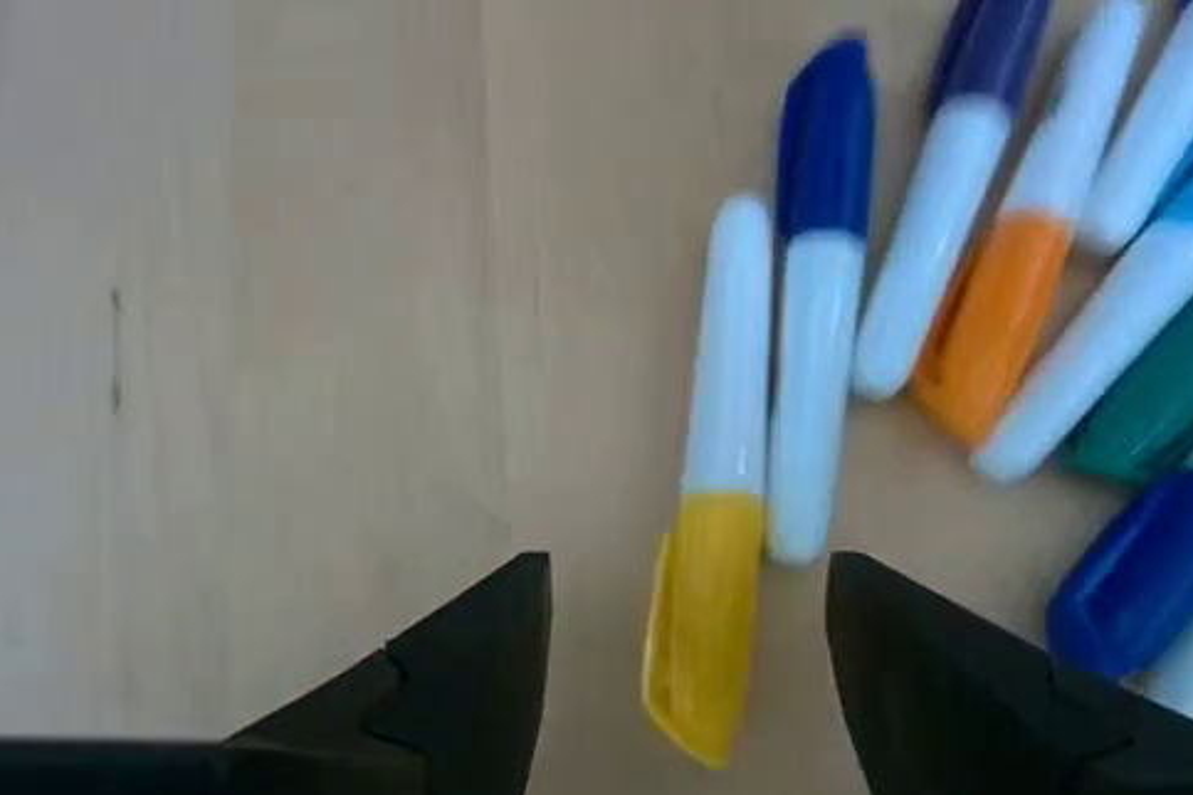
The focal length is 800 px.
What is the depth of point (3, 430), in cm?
13.3
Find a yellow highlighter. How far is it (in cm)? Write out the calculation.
Position in the image: (707, 564)
Endpoints: (687, 751), (745, 196)
Size in the image = √((745 - 687)² + (751 - 196)²) = 558 px
Real size ≈ 8.8 cm
Depth = focal length · real size / size in the image = 800 · 8.8 / 558 = 12.6 cm
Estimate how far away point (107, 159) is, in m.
0.15
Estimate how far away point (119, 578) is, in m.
0.13
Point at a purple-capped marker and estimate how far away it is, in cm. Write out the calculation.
Position in the image: (966, 171)
Endpoints: (911, 183), (979, 206)
Size in the image = √((979 - 911)² + (206 - 183)²) = 72 px
Real size ≈ 1.2 cm
Depth = focal length · real size / size in the image = 800 · 1.2 / 72 = 13.3 cm
